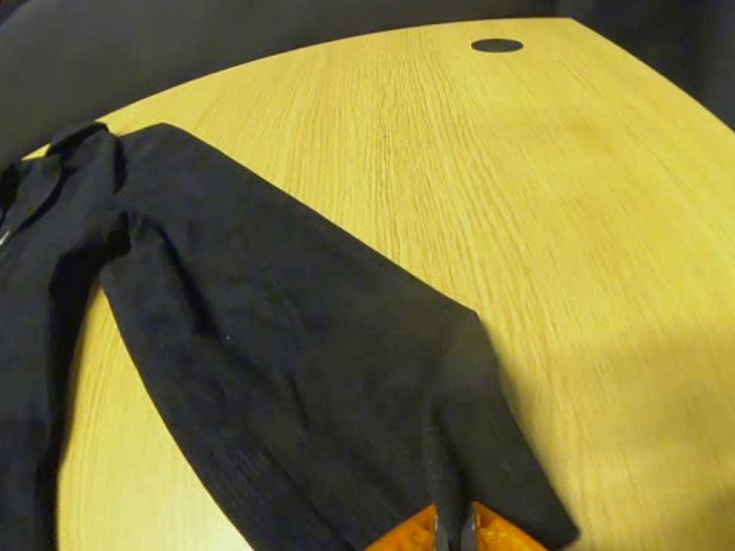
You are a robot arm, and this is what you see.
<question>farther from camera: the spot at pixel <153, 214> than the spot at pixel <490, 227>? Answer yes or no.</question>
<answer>yes</answer>
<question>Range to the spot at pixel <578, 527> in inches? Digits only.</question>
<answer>4.6</answer>
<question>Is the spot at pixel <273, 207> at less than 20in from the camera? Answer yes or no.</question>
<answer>yes</answer>
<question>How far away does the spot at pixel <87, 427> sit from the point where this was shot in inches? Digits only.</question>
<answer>7.5</answer>
